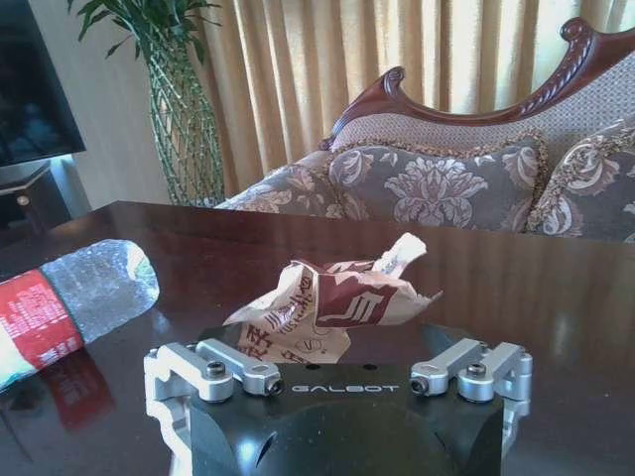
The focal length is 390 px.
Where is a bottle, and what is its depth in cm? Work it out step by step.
Location: (66, 302)
Edges: (46, 263), (84, 344)
Size in pixels = sqrt((84 - 46)**2 + (344 - 263)**2) = 89 px
Physical size ~ 6.1 cm
Distance from the camera = focal length * physical size / size in pixels = 390 * 6.1 / 89 = 26.7 cm
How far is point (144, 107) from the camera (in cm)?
254.8
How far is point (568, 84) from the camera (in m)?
1.230
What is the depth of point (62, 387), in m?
0.248
